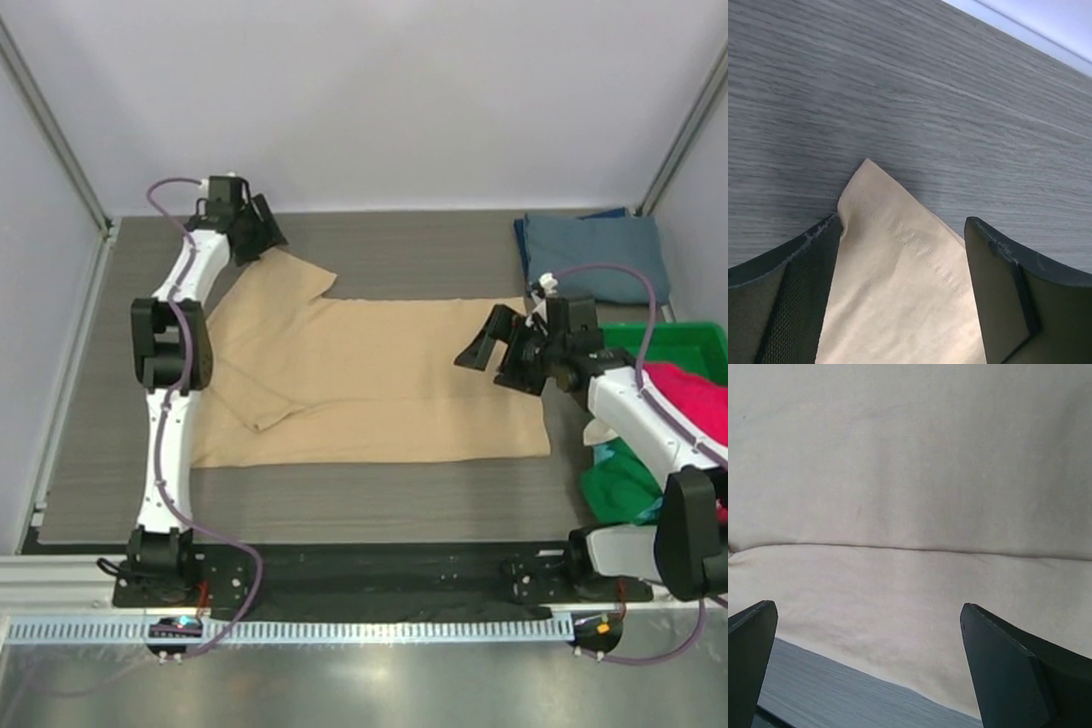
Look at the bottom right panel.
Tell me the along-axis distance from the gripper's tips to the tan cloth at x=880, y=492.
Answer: 126 millimeters
